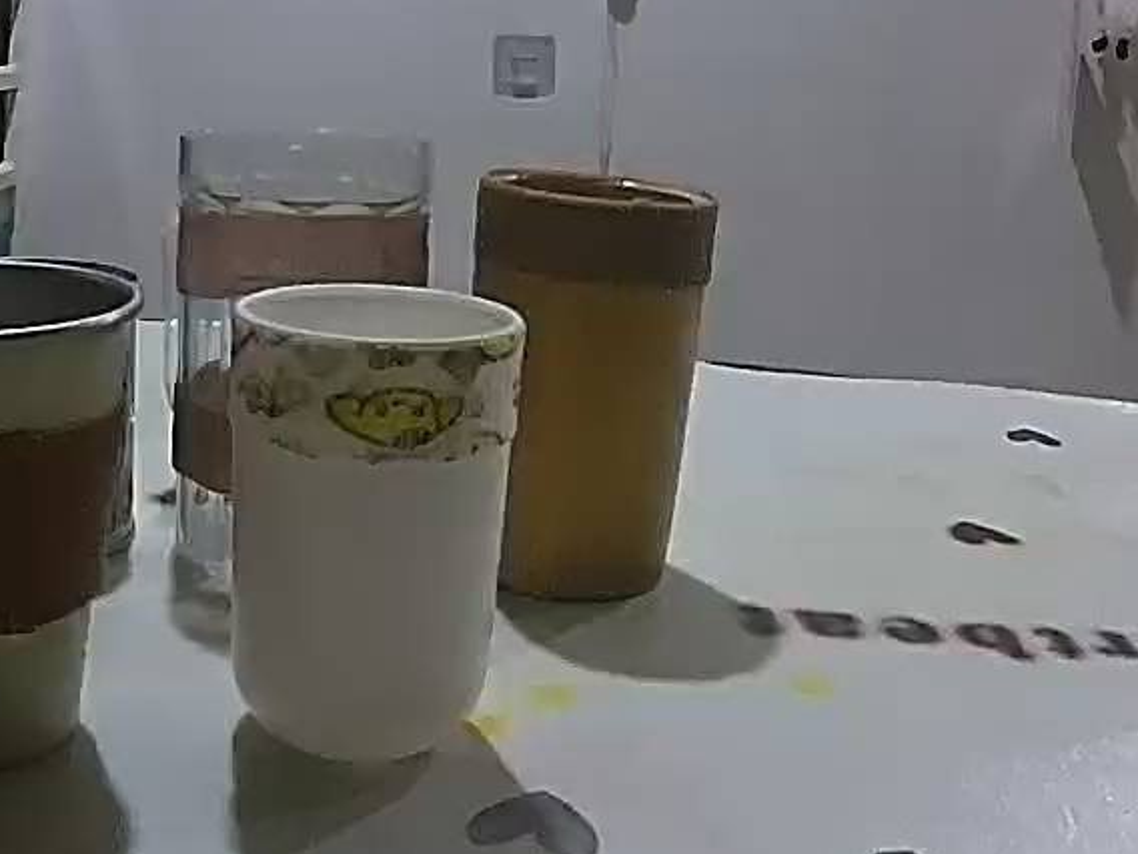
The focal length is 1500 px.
- To reach the white cup near <369, 395> starting at the tan tall cup near <604, 259>, which would be the wrong way to move in the image, left or right?
= right
- To guide a person at the camera from the white cup near <369, 395> to the tan tall cup near <604, 259>, do I say go right or left?
= right
- Which of the tan tall cup near <604, 259> or the white cup near <369, 395> survives longer if the picture is cropped upward from its bottom?
= the tan tall cup
